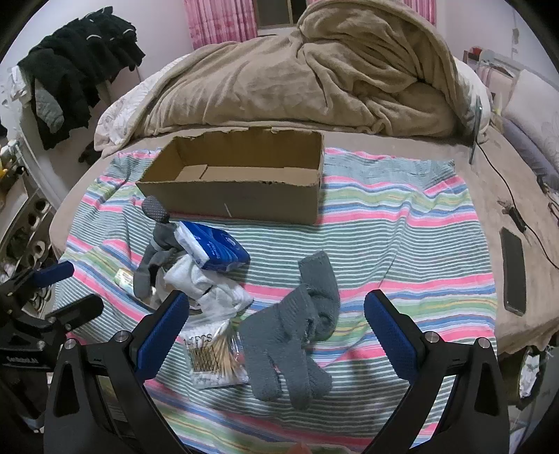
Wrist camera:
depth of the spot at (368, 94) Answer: Roughly 41.0 cm.
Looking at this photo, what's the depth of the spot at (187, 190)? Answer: Roughly 24.2 cm.
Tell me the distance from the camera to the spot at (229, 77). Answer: Depth: 45.1 cm.
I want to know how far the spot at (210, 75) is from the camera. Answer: It's about 49.6 cm away.
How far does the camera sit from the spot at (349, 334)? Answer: The camera is 17.9 cm from the spot at (349, 334).
